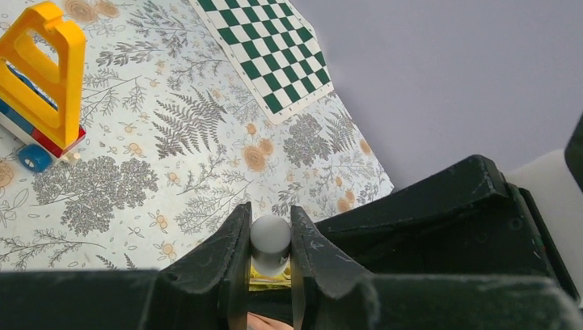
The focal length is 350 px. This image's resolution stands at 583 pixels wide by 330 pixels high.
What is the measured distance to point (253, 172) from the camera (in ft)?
1.798

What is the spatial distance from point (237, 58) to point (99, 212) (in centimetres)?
38.3

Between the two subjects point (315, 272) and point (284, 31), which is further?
point (284, 31)

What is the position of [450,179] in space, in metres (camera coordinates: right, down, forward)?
(0.069, 0.006, 0.155)

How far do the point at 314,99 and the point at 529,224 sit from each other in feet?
2.134

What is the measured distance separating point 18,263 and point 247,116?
0.382 meters

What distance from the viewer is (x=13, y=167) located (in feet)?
1.058

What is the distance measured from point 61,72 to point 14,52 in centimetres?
4.3

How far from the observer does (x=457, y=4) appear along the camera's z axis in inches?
27.52

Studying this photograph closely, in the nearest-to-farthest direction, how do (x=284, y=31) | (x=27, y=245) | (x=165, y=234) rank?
(x=27, y=245), (x=165, y=234), (x=284, y=31)

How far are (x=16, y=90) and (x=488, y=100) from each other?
0.784 m

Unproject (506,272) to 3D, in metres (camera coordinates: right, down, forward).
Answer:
(0.084, 0.042, 0.139)

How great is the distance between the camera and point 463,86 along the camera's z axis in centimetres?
74.4

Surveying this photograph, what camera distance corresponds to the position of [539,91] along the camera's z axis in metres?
0.683

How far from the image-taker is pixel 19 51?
0.251 metres

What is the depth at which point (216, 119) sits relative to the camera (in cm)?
53.8

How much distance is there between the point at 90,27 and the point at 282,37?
424 millimetres

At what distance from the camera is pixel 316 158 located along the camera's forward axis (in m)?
0.680

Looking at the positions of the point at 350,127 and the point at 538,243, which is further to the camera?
the point at 350,127

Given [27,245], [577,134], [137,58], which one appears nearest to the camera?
[577,134]

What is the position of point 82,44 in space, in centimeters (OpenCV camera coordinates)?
(-15.1, -8.6, 24.2)

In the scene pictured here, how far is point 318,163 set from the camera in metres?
0.680

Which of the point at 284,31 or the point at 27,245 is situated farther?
the point at 284,31
